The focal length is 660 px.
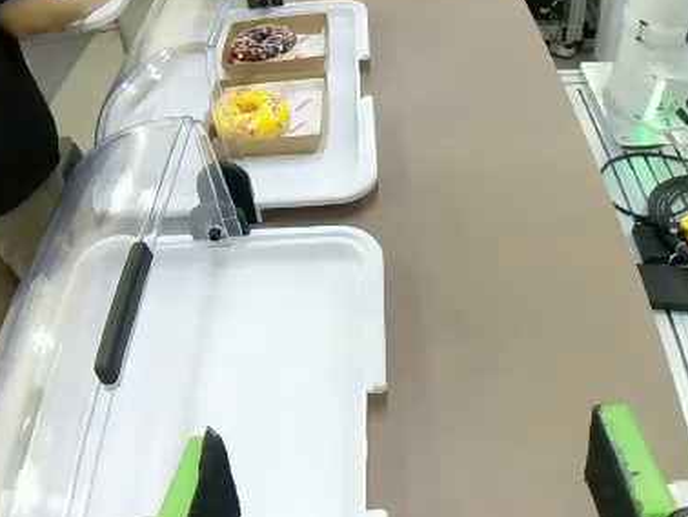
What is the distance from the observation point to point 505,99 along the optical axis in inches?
31.31

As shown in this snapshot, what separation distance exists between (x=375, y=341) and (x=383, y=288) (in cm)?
5.6

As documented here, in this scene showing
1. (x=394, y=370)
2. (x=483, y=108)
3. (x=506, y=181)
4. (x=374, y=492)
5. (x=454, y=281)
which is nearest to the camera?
(x=374, y=492)

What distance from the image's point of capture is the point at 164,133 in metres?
0.479

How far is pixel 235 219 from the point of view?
601 millimetres

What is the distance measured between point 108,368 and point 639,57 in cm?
88.4

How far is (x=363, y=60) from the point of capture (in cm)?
84.1

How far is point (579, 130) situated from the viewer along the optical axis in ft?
2.438

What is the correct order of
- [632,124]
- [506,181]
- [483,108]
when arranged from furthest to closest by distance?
1. [632,124]
2. [483,108]
3. [506,181]

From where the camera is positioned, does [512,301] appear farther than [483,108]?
No

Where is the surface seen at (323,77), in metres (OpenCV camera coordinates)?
(-0.027, -0.234, 0.831)

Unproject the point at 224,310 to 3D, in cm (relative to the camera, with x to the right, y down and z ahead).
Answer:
(-10.8, 4.7, 58.8)

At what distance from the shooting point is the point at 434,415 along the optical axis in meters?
0.511

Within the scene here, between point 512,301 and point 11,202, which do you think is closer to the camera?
point 512,301

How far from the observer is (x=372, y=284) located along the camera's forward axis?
0.573 metres

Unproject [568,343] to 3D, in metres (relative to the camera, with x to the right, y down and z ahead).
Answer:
(0.195, 0.074, 0.546)

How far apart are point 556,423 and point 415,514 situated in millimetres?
135

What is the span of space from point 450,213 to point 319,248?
0.473 ft

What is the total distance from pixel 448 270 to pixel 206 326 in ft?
0.750

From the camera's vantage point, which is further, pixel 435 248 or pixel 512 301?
pixel 435 248

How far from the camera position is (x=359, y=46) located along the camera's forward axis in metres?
0.852

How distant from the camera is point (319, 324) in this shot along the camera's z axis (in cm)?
56.9

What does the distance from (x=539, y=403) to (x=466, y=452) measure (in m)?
0.075
